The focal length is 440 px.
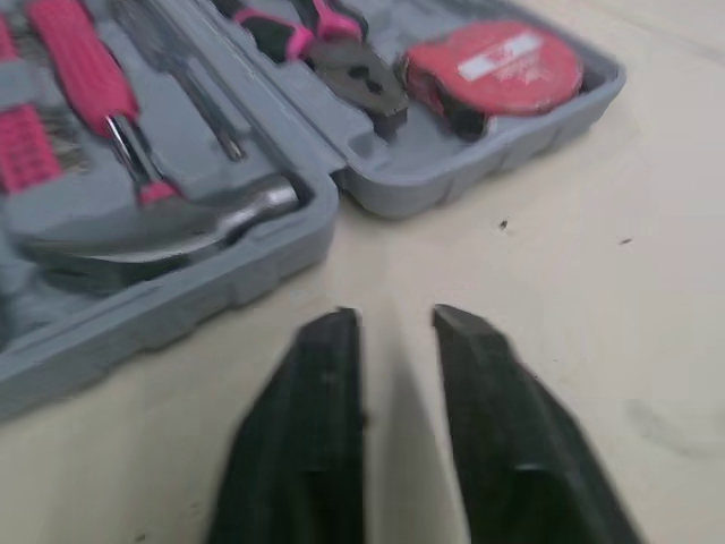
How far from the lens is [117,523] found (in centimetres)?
10.2

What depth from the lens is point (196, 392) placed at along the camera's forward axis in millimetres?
119

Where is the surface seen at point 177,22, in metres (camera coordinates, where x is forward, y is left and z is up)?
(0.192, 0.080, 0.109)

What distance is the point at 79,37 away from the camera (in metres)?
0.184

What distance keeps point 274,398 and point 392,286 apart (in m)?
0.077

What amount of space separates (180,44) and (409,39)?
0.102 metres

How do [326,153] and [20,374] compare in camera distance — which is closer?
[20,374]

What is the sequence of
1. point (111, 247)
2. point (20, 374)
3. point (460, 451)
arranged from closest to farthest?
point (460, 451), point (20, 374), point (111, 247)

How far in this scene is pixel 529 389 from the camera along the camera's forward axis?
2.64 inches

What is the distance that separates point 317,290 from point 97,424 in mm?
68

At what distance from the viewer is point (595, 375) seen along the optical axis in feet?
0.411

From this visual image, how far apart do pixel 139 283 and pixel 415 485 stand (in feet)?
0.276

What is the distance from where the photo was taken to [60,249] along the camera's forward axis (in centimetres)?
12.1

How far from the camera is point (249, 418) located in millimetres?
66

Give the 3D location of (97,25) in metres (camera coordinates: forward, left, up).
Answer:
(0.208, 0.124, 0.116)

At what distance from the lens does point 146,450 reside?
0.111m

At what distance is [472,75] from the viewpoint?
6.84 inches

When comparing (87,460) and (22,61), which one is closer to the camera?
(87,460)

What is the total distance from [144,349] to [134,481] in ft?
0.112

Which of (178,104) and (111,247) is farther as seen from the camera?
(178,104)

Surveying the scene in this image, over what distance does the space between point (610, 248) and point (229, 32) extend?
176 millimetres

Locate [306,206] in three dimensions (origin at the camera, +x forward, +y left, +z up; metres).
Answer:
(0.140, 0.018, 0.021)

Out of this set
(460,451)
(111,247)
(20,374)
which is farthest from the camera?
(111,247)
